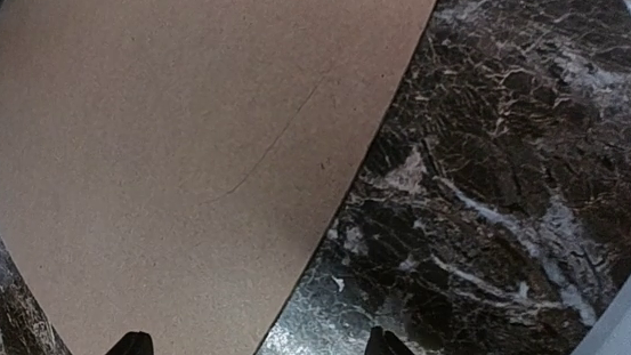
Please report the left/right offset of the brown backing board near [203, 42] from the gripper.
A: left: 1.0 inches B: right: 1.0 inches

A

tcp to the brown backing board along the approach axis, how far
A: 6.4 inches B: 4.5 inches C: 3.1 inches

B

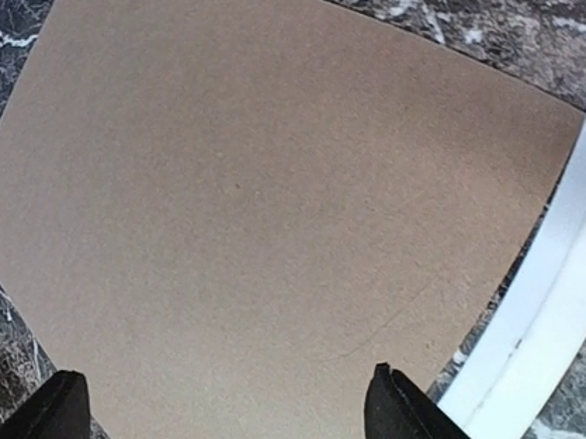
Please report the left/right offset of the brown backing board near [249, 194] from the gripper.

right: 0.4 inches

tcp to the brown backing board along the approach axis, how far
A: 1.8 inches B: 11.4 inches C: 6.2 inches D: 3.4 inches

C

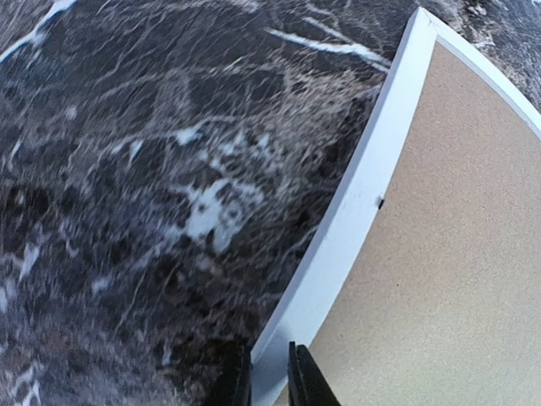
Please report the left/right offset of the brown backing board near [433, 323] from the gripper.
A: left: 3.2 inches B: right: 3.2 inches

B

tcp to the brown backing board along the approach axis, how far

0.8 inches

